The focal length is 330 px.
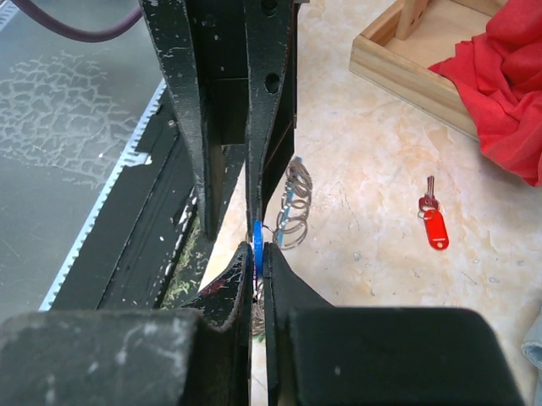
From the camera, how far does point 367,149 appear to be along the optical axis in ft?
1.428

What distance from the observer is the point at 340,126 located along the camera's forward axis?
1.490 ft

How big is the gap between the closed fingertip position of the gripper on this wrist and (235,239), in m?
0.251

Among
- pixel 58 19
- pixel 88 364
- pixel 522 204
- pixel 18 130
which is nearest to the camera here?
pixel 88 364

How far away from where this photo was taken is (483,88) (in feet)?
1.358

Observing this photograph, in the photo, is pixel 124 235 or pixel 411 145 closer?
pixel 124 235

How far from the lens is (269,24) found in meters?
0.146

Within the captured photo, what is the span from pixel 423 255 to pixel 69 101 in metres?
0.540

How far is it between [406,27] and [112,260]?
20.45 inches

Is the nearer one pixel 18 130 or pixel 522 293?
pixel 522 293

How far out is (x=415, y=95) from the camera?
445 millimetres

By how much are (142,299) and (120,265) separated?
5.0 cm

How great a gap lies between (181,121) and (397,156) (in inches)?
13.24

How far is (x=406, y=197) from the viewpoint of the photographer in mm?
403

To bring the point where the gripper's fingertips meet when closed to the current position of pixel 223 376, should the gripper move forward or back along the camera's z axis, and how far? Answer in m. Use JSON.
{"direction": "back", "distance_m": 0.118}

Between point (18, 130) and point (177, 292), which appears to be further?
point (18, 130)

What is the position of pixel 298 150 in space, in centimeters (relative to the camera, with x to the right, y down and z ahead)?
(3.7, -7.3, 44.1)

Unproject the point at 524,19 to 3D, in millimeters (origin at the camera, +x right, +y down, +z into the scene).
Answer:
(280, -206, 363)

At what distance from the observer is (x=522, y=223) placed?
1.242 feet

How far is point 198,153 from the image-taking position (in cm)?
16.7

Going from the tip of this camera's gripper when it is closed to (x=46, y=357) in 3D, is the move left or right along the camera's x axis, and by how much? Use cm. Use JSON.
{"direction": "left", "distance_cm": 1.7}

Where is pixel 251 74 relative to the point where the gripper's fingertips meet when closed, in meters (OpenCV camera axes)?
(-0.005, -0.082, 0.008)

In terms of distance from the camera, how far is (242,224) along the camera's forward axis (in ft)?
1.322

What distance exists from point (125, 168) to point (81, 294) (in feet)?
0.548

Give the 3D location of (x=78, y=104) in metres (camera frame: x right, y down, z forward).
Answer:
(-0.290, -0.153, 0.495)

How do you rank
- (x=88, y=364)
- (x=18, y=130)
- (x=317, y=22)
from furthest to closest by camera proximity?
(x=317, y=22), (x=18, y=130), (x=88, y=364)

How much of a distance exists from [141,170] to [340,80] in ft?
1.022
